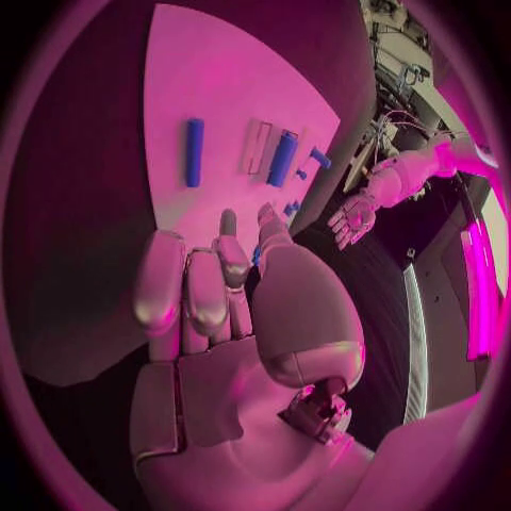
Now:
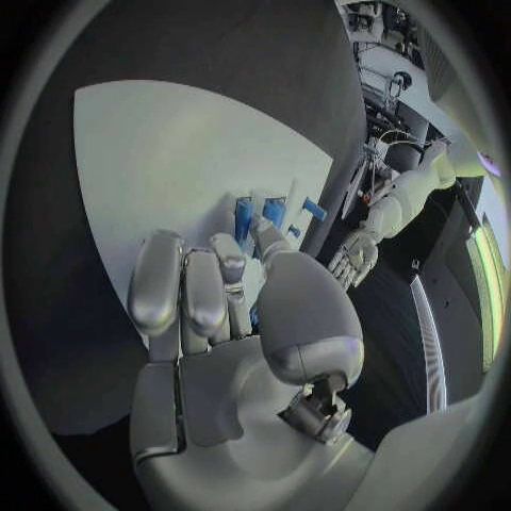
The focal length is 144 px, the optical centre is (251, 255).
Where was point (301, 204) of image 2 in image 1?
[309, 152]
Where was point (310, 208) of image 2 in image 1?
[317, 157]
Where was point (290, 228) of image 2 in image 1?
[297, 171]
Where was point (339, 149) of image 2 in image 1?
[346, 113]
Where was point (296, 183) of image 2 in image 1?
[306, 130]
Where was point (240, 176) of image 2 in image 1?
[264, 107]
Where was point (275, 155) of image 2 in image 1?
[292, 99]
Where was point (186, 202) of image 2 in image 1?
[222, 115]
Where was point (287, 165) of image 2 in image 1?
[301, 111]
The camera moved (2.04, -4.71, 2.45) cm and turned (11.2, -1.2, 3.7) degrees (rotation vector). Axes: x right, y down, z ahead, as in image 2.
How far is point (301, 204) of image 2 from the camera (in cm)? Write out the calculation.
In image 1: (309, 152)
Lens distortion: too large to triangulate
Depth ≈ 25.6 cm
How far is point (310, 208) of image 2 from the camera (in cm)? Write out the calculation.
In image 1: (317, 157)
Lens distortion: too large to triangulate
Depth ≈ 23.5 cm
